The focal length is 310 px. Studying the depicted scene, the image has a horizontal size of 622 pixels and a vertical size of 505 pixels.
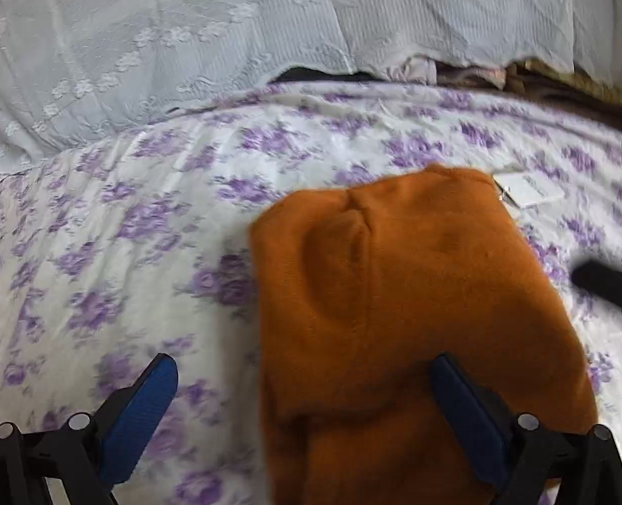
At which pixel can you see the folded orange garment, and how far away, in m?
[409, 303], 0.122 m

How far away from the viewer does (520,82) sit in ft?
1.45

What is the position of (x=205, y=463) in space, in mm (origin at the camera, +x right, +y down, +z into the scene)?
(-46, 92, 107)

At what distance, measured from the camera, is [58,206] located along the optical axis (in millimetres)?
311

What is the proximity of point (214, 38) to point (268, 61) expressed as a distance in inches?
4.14

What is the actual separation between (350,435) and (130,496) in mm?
103

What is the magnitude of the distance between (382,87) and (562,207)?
27.4cm

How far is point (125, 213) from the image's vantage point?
0.834 ft

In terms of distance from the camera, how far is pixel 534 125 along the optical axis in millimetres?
306

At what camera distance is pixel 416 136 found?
1.032 ft

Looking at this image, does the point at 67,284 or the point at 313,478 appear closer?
the point at 313,478

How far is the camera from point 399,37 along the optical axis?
415 mm

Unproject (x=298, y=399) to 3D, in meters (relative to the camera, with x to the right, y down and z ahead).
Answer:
(-0.004, 0.055, 0.107)

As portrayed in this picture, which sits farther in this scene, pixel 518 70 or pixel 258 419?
pixel 518 70

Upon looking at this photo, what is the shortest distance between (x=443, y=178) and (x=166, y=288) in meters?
0.20

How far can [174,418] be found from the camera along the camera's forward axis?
0.12m

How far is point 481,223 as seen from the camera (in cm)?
15.1

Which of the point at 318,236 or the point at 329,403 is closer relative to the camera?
the point at 329,403
